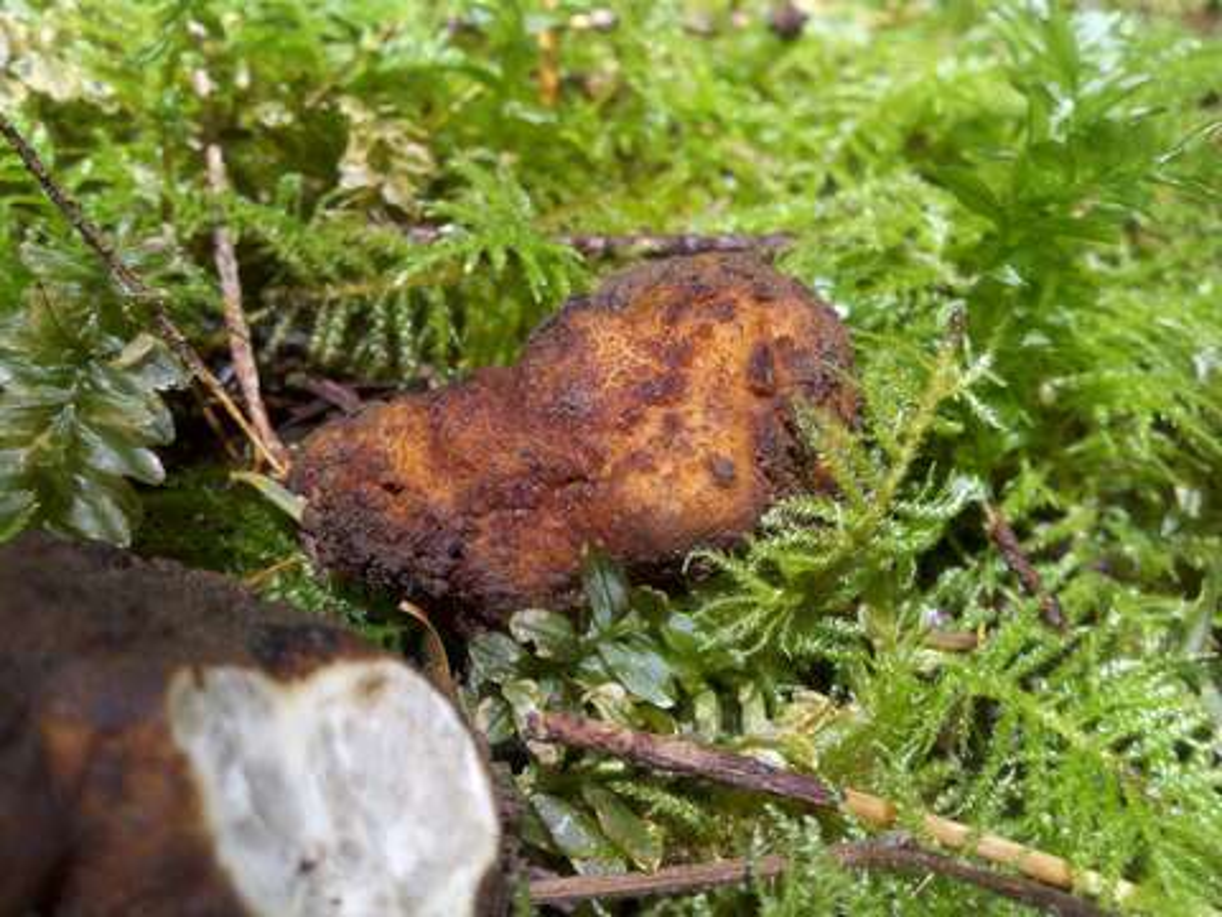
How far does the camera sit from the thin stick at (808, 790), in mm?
It's roughly 133 mm from the lens.
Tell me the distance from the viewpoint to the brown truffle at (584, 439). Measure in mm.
137 mm, roughly.
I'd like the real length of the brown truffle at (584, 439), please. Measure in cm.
Roughly 4.5 cm.
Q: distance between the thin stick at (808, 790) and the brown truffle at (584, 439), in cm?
My estimate is 3.2 cm.
